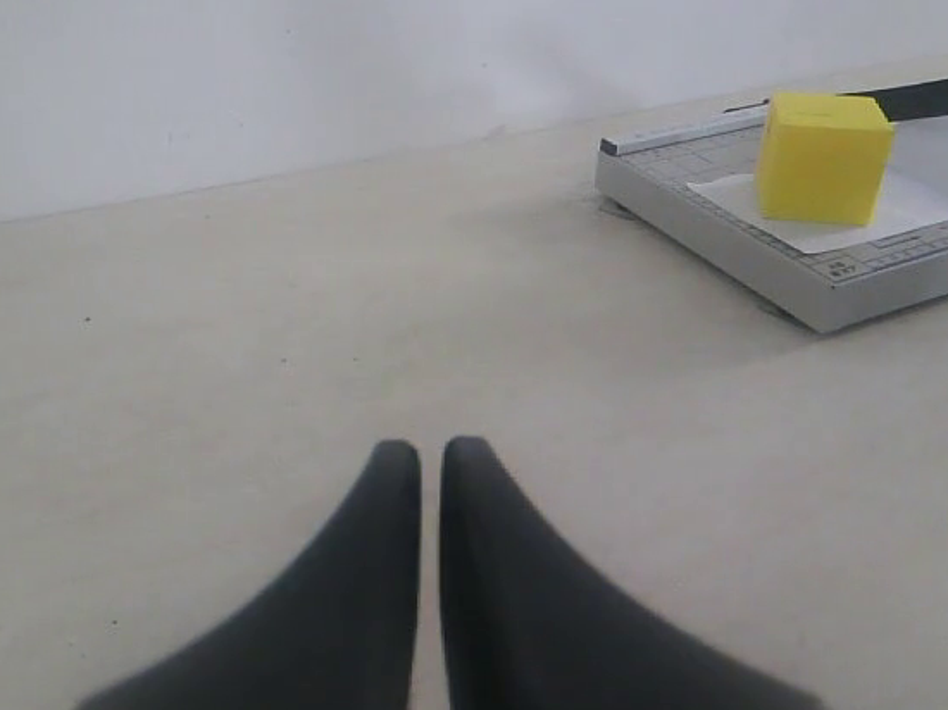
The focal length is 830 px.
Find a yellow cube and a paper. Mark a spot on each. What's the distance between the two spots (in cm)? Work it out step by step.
Yellow cube: at (824, 142), depth ≈ 48.3 cm
Paper: at (936, 180), depth ≈ 54.4 cm
Offset in the image plane ≈ 10.2 cm
Depth offset = 54.4 − 48.3 = 6.1 cm
Straight-line distance = √(offset in the image plane² + depth offset²) = √(10.2² + 6.1²) = 11.9 cm
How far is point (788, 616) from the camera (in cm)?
31.6
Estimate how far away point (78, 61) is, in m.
0.589
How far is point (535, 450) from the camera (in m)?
0.396
